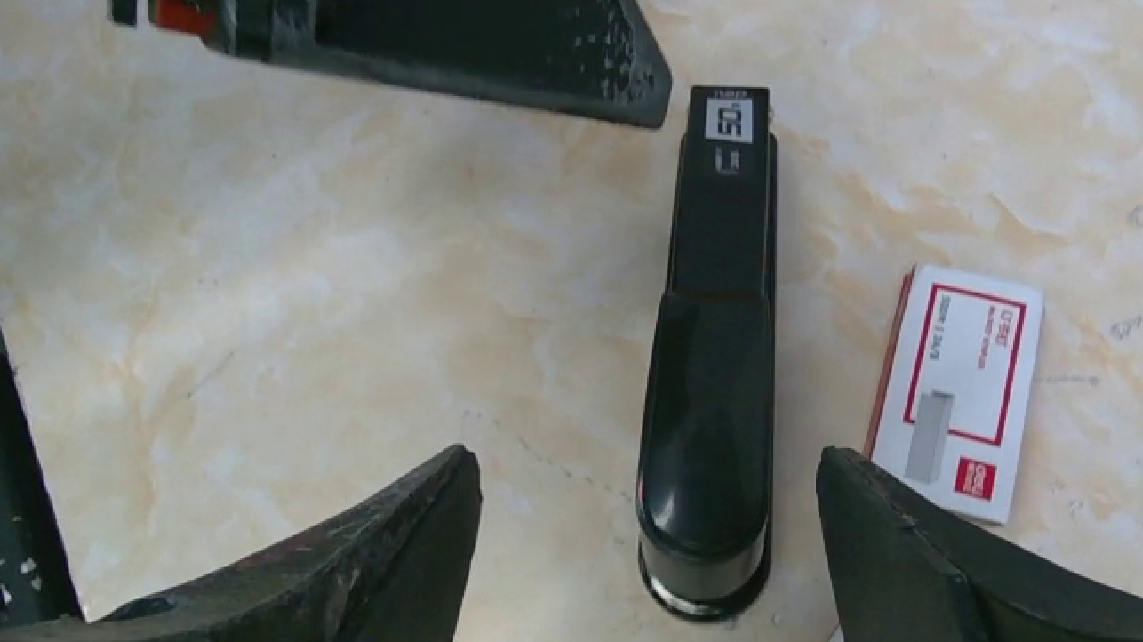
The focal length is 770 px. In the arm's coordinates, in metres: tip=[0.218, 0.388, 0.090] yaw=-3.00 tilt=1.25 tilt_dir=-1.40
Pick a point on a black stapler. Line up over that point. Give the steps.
Black stapler: at (708, 411)
Where the gripper would land: (657, 472)
Offset right in the picture ~ 0.011 m
Offset up in the picture ~ 0.013 m
Picture right, in the arm's axes = (cos(yaw), sin(yaw)) = (cos(-3.00), sin(-3.00)) = (-0.990, -0.141)
Picture up, in the arm's axes = (-sin(yaw), cos(yaw)) = (0.141, -0.990)
Move = offset right * picture right + offset up * picture up = 0.011 * (-0.990, -0.141) + 0.013 * (0.141, -0.990) = (-0.009, -0.014) m
Target = tip + move = (0.218, 0.388) + (-0.009, -0.014) = (0.209, 0.374) m
Length of the move = sqrt((-0.009)**2 + (-0.014)**2) = 0.017 m
Already lined up (within 0.02 m)? 0.017 < 0.02, so yes
